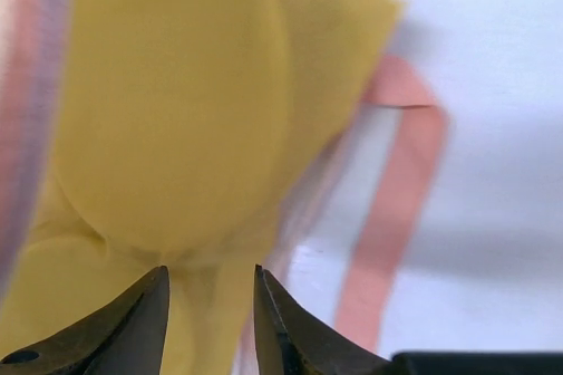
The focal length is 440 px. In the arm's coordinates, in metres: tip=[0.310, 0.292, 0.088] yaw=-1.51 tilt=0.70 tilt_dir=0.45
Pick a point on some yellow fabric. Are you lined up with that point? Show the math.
Yellow fabric: at (214, 74)
Where the gripper would land, going straight down: (263, 228)
Offset right in the picture ~ -0.018 m
Offset up in the picture ~ 0.072 m
Picture right, in the arm's axes = (cos(yaw), sin(yaw)) = (cos(-1.51), sin(-1.51)) = (0.061, -0.998)
Picture up, in the arm's axes = (-sin(yaw), cos(yaw)) = (0.998, 0.061)
Move = offset right * picture right + offset up * picture up = -0.018 * (0.061, -0.998) + 0.072 * (0.998, 0.061) = (0.071, 0.022) m
Goal = tip + move = (0.310, 0.292) + (0.071, 0.022) = (0.381, 0.314) m
Length of the move = sqrt(0.071**2 + 0.022**2) = 0.074 m
Lined up (within 0.02 m)? 0.074 >= 0.02, so no
